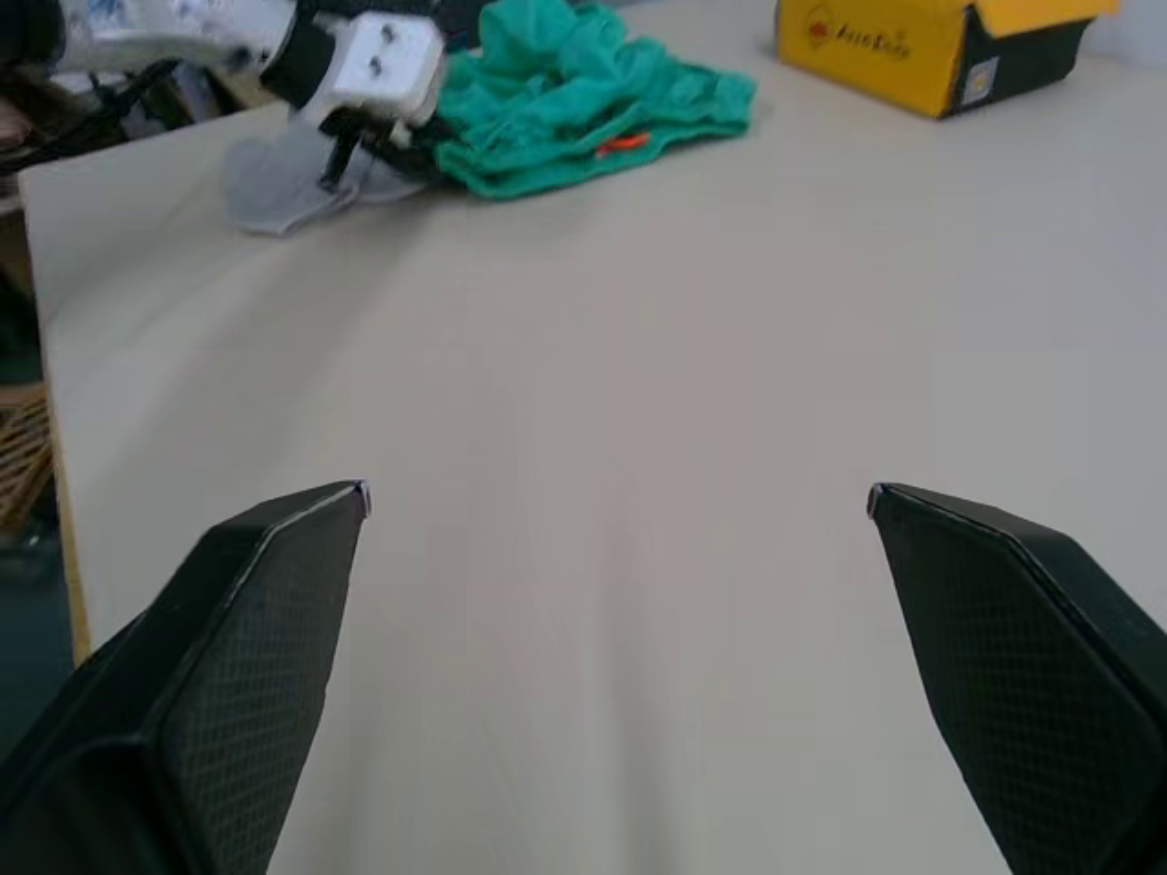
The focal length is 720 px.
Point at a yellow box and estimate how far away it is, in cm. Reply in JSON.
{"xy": [930, 44], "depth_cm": 48.1}
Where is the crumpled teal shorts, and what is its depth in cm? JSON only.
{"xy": [593, 93], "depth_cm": 46.8}
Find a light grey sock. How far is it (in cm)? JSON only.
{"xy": [283, 183], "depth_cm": 49.8}
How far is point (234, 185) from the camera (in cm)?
50.7
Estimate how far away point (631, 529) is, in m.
0.254
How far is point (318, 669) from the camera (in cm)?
8.2
